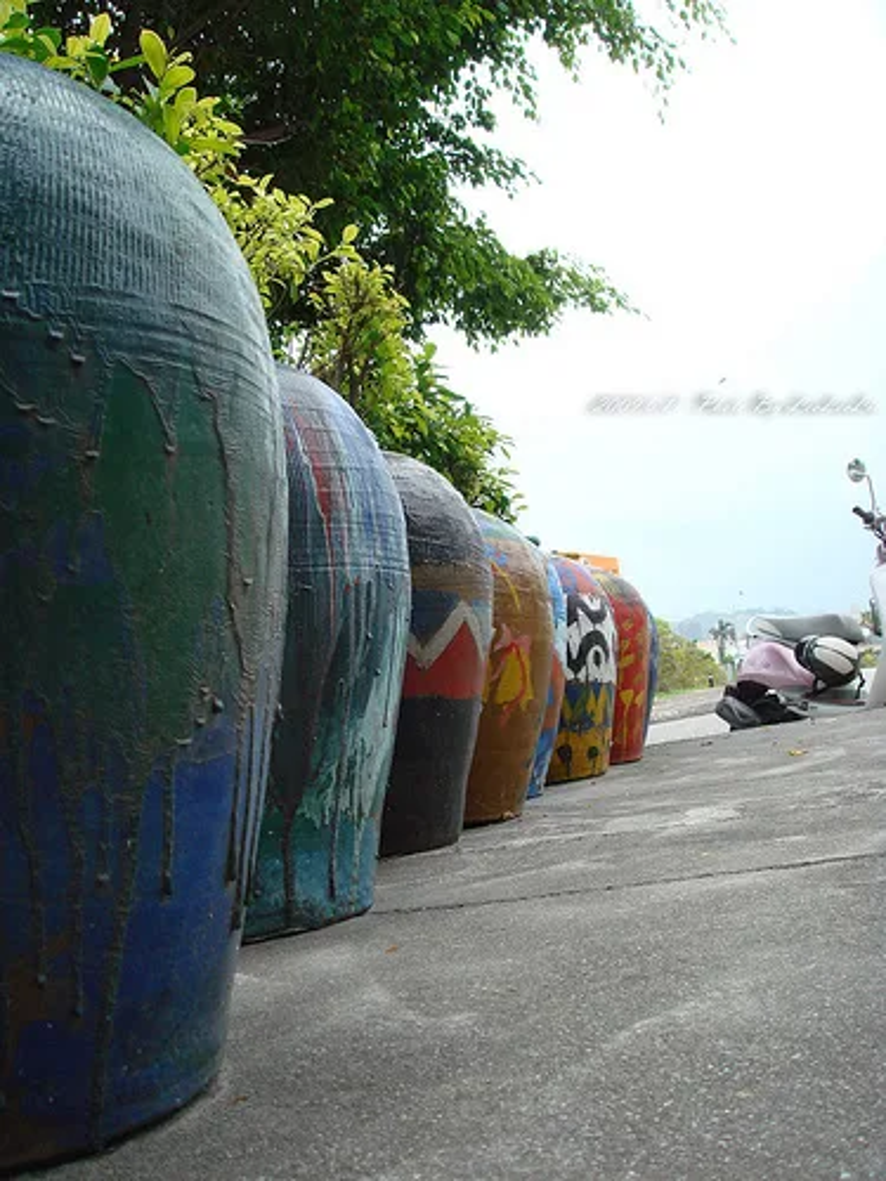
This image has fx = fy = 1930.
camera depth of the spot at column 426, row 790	3.9 m
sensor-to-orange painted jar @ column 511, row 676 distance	4.4 m
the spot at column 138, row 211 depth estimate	2.6 m
